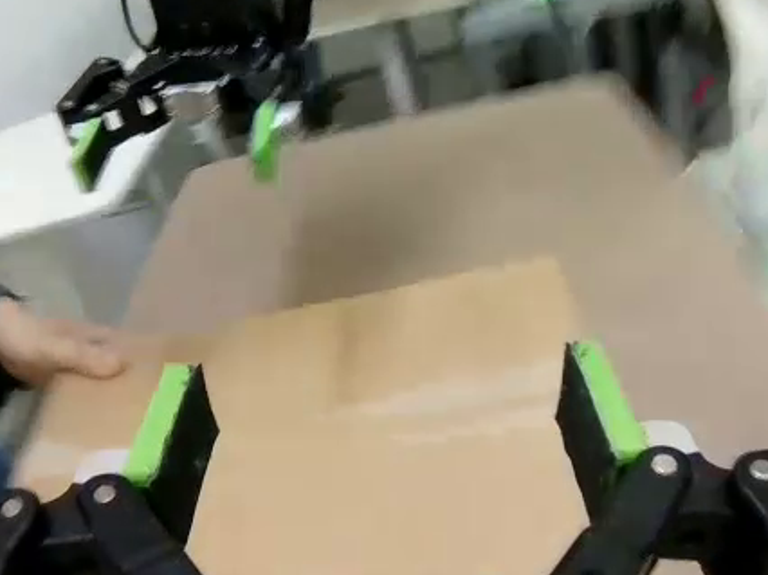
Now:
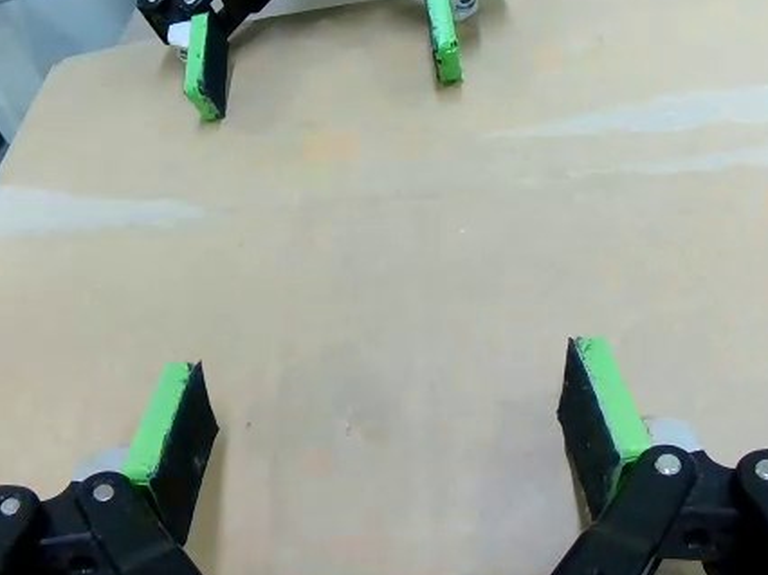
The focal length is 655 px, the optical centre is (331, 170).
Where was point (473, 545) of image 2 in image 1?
out of view
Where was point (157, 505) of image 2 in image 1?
on the gripper
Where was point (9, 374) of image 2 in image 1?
hidden
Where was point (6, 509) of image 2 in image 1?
on the gripper
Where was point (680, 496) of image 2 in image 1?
on the gripper
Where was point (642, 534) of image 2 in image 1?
on the gripper
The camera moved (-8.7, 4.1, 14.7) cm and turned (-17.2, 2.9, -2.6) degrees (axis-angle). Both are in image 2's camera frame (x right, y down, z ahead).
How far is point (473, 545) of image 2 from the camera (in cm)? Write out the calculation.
Same point in image 1: out of view, so can't triangulate
Depth ~ 11.9 cm
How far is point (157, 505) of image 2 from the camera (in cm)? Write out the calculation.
Same point in image 1: it moves with the camera, so can't triangulate
Depth ~ 10.2 cm
